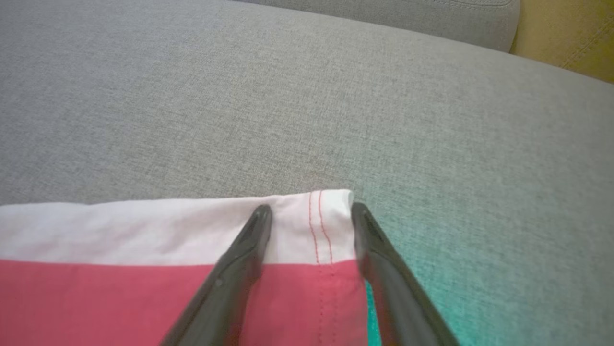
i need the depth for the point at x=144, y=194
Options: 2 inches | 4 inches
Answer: 4 inches
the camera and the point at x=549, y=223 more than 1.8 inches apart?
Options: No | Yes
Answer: Yes
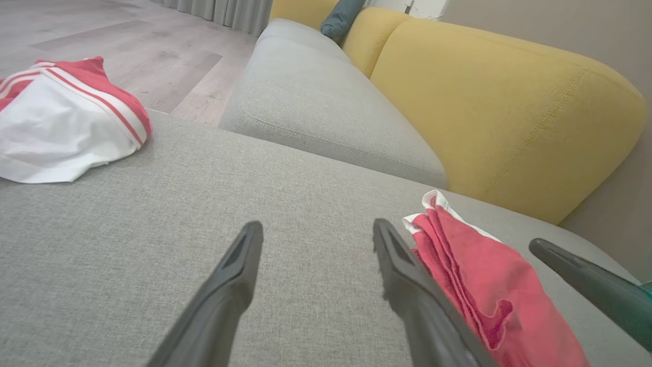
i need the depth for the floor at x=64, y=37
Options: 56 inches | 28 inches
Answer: 56 inches
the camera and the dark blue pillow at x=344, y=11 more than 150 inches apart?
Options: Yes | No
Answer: No
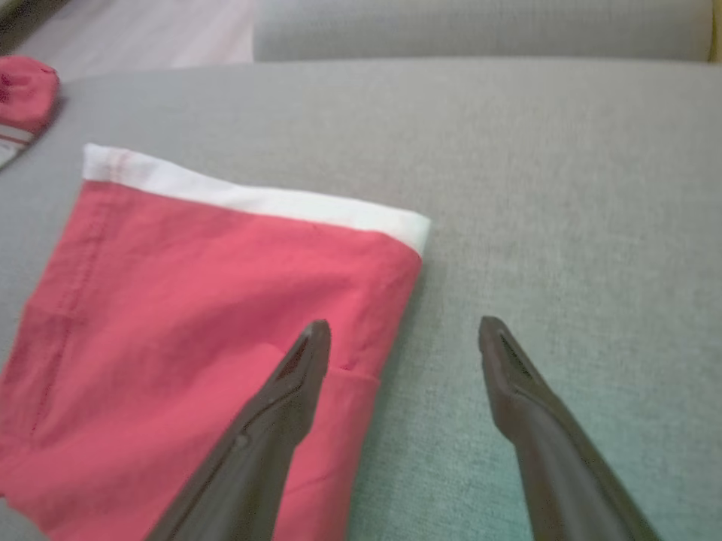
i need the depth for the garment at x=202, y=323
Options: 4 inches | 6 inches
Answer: 6 inches
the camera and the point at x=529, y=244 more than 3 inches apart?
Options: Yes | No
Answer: Yes
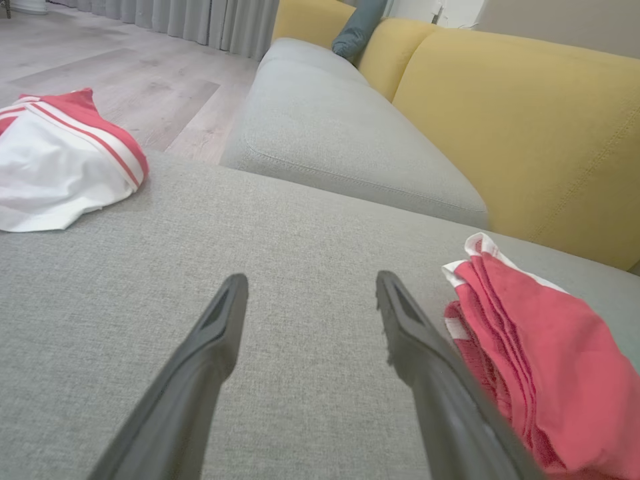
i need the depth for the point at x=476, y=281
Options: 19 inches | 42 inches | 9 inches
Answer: 9 inches
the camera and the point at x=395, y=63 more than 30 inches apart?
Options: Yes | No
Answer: Yes
